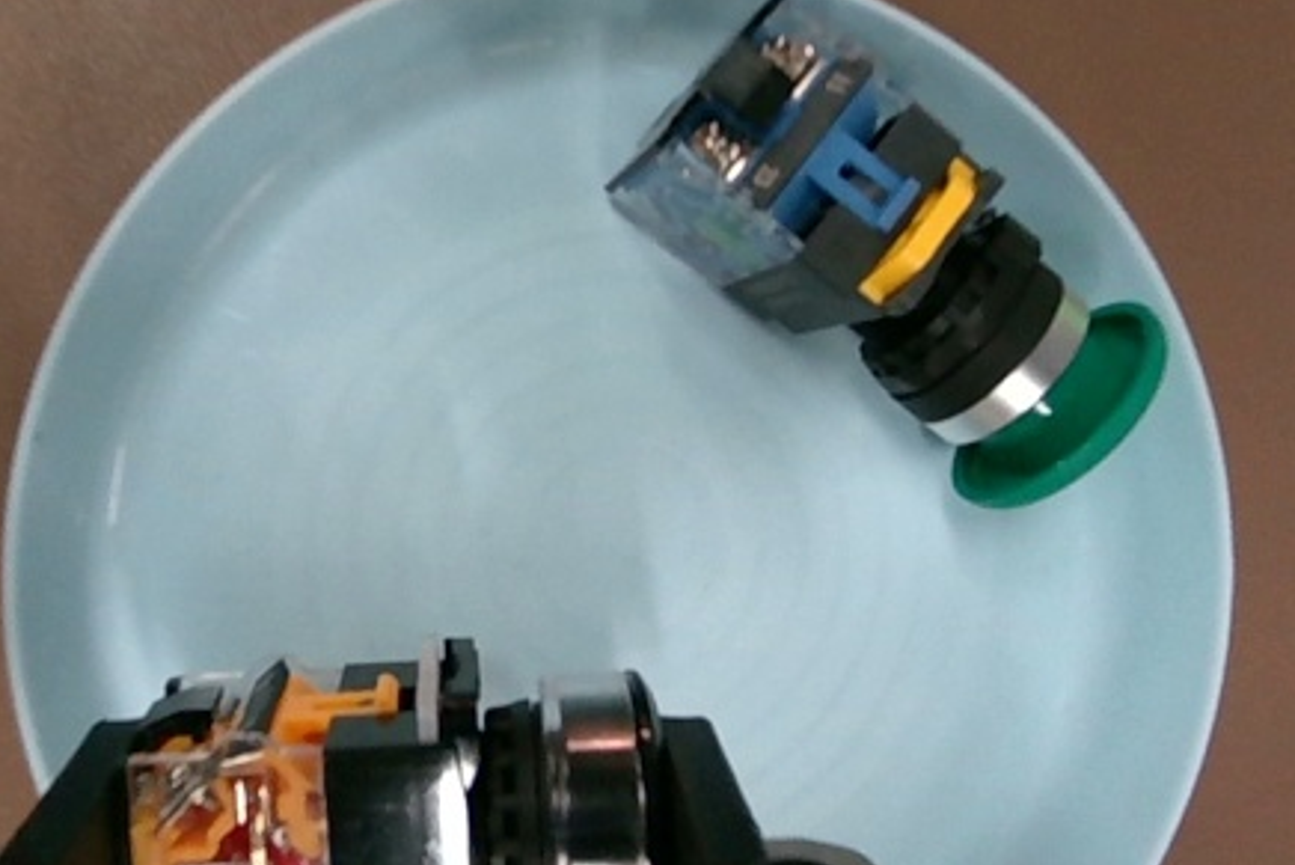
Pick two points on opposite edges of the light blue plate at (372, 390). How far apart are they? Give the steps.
Physical span ≈ 17.8 cm
Edge pixels: (59, 315), (1224, 501)
Apparent span = √((1224 - 59)² + (501 - 315)²) = 1180 px
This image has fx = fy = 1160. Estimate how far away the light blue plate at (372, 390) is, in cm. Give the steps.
Distance = focal length × physical span / apparent span = 1160 × 17.8 / 1180 = 17.5 cm
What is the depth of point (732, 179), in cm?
15.6
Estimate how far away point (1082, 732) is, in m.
0.187
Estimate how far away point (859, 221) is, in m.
0.156
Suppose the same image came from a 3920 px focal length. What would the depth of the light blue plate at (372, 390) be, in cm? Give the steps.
Distance = focal length × physical span / apparent span = 3920 × 17.8 / 1180 = 59.1 cm
